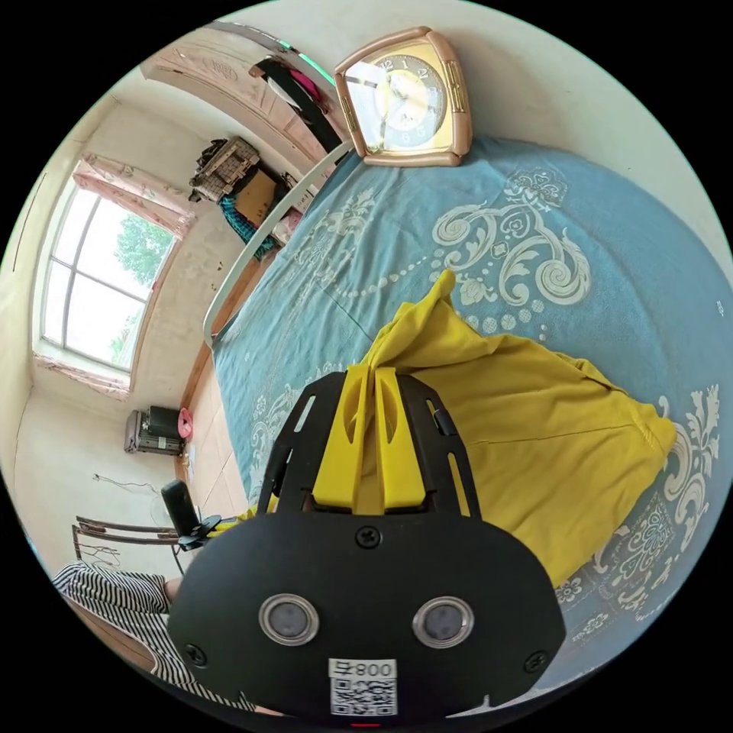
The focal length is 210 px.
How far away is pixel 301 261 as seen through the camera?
514 millimetres

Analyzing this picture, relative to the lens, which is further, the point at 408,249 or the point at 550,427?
the point at 408,249

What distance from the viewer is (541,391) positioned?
0.17 metres

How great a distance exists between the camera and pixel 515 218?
0.742 ft

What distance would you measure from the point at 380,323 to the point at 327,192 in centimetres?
60.2

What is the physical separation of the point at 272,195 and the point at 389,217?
193.4 cm

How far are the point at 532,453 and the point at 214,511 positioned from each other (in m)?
2.83

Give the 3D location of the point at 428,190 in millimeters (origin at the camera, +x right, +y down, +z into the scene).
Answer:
(122, -377, 333)

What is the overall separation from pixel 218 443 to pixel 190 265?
6.973 ft

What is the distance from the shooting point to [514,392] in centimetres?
18.6

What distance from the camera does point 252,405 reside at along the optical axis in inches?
18.29

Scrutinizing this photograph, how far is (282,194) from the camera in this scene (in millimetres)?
1449

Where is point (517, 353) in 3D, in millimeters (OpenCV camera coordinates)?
(150, -21, 186)

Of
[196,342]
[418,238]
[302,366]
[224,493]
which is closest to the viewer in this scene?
[418,238]

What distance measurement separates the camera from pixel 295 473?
6.4cm

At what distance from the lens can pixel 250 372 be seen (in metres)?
0.51

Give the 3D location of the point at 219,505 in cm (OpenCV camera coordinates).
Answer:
(-155.6, 135.4, 164.7)

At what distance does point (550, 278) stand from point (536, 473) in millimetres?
225

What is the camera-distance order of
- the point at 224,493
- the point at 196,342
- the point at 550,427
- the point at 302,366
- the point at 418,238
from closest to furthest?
1. the point at 550,427
2. the point at 418,238
3. the point at 302,366
4. the point at 224,493
5. the point at 196,342

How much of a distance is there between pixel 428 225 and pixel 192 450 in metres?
3.68

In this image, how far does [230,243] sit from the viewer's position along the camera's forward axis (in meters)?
2.00

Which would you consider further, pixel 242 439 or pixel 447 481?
pixel 242 439

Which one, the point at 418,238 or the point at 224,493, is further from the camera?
the point at 224,493
